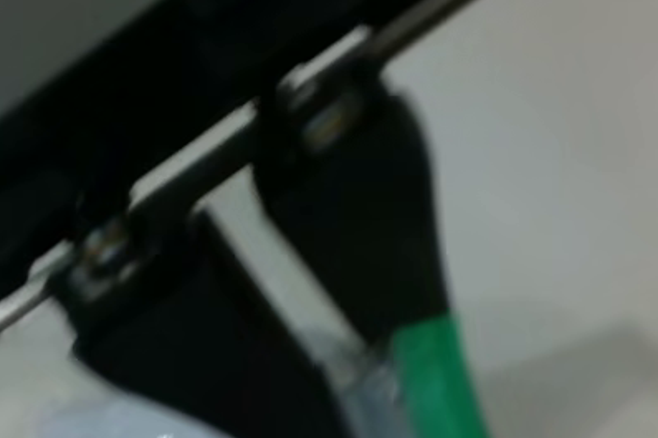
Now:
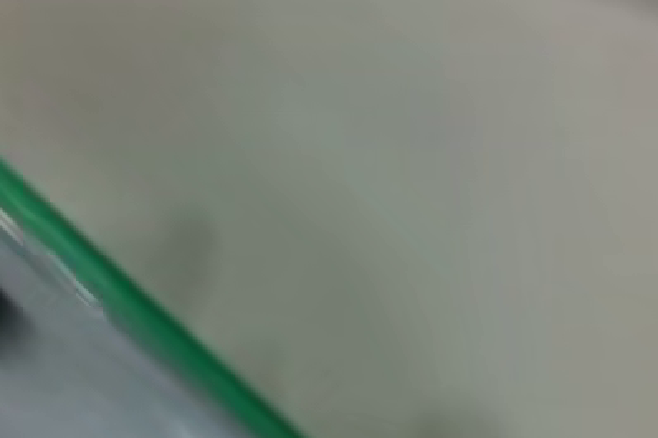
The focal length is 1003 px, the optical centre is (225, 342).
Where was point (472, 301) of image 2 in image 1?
out of view
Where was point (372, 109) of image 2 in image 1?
out of view
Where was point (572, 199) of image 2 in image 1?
out of view
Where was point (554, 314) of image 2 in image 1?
out of view
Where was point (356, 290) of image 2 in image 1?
out of view
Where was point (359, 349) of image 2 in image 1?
out of view
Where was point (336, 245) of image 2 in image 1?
out of view
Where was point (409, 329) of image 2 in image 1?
out of view
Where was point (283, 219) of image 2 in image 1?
out of view
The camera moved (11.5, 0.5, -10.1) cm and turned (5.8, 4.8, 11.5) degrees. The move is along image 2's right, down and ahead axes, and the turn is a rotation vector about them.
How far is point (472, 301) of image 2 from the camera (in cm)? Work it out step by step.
Match in image 1: out of view, so can't triangulate
Estimated depth ≈ 34.2 cm
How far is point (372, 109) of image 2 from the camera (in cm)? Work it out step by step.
Match in image 1: out of view, so can't triangulate
Estimated depth ≈ 39.5 cm
